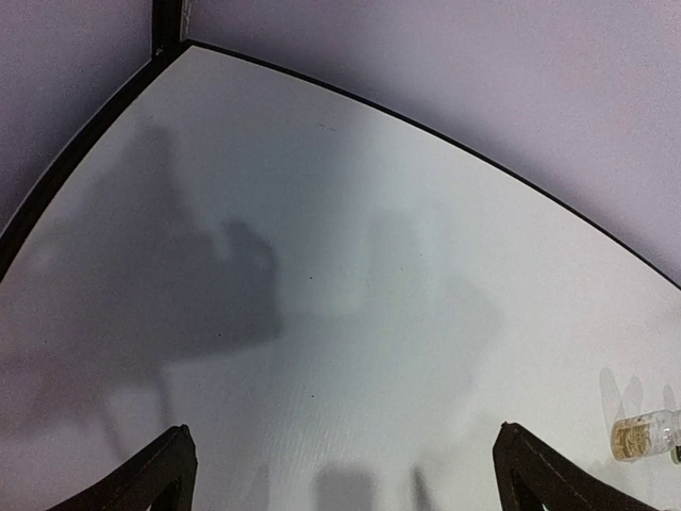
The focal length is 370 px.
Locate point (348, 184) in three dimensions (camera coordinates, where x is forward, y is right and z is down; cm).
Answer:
(34.4, 1.6, -6.9)

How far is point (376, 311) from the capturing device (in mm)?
289

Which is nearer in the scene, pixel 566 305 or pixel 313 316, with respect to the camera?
pixel 313 316

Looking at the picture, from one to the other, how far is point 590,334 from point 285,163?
1.309ft

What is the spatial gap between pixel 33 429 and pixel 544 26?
586 mm

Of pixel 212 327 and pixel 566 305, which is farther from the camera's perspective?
pixel 566 305

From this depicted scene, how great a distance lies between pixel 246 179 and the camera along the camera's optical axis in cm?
31.3

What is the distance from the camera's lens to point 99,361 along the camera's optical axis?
206 mm

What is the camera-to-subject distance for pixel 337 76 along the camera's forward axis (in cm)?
43.3

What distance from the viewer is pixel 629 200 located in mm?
452

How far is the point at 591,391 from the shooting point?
0.320 m

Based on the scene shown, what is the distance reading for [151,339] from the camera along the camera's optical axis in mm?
225

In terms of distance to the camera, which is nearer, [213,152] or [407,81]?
[213,152]

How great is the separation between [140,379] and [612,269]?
598 mm

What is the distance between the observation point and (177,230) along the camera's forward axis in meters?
0.269

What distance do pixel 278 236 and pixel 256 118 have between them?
14.3 cm

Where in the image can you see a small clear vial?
(644, 435)

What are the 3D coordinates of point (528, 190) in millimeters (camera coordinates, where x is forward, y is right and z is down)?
(448, 270, -92)
